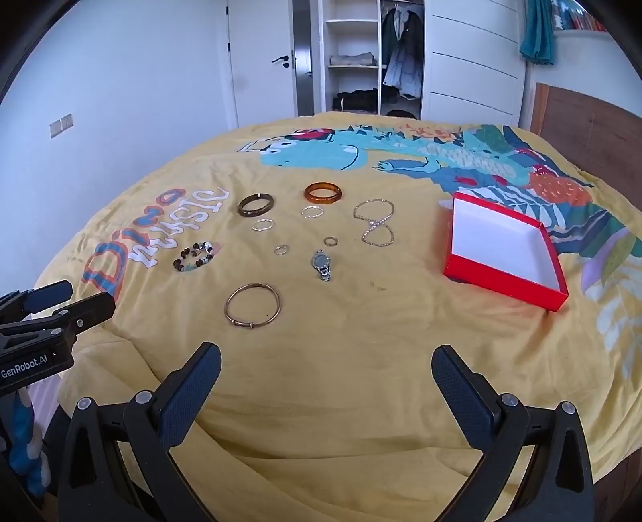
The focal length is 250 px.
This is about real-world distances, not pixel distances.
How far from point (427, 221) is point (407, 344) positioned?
0.815ft

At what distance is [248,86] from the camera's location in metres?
1.715

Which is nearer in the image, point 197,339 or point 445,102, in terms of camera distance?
point 197,339

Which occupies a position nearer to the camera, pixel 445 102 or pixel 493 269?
pixel 493 269

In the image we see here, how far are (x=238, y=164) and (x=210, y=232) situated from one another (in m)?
0.342

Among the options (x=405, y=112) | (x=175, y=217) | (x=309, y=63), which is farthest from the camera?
(x=405, y=112)

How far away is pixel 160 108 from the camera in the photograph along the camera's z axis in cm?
125.6

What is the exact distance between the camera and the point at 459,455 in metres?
0.156

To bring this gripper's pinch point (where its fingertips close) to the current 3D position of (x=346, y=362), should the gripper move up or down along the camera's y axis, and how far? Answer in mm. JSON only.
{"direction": "down", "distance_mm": 51}

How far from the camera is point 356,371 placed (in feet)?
0.742

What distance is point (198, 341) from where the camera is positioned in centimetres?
25.0

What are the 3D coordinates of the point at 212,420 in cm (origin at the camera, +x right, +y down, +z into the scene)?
(-10.9, 13.9, 18.9)

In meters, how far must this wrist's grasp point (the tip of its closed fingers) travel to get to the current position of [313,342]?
0.130

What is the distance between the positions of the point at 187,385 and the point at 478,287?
0.341m

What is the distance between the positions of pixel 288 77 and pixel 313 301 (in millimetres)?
1999

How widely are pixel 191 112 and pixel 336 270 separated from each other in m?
2.238

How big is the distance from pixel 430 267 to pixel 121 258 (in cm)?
53.9

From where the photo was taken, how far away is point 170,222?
435mm

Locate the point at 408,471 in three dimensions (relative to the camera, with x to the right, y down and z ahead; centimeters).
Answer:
(6.9, 16.7, 15.2)

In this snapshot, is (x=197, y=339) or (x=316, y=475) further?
(x=197, y=339)

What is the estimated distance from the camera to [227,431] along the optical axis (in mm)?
183

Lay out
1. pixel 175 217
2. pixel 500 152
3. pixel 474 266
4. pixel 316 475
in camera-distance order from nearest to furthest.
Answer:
pixel 316 475
pixel 474 266
pixel 175 217
pixel 500 152

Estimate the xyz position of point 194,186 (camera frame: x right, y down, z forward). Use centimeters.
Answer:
(-34.7, -23.0, 55.7)

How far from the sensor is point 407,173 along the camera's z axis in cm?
55.3

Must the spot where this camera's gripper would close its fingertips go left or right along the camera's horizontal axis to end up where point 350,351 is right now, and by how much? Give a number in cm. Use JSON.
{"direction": "right", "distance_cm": 2.3}

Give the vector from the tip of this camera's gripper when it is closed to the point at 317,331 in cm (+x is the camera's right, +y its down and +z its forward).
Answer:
(-1.1, 2.6, 13.5)

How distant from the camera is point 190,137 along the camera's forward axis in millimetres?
1691
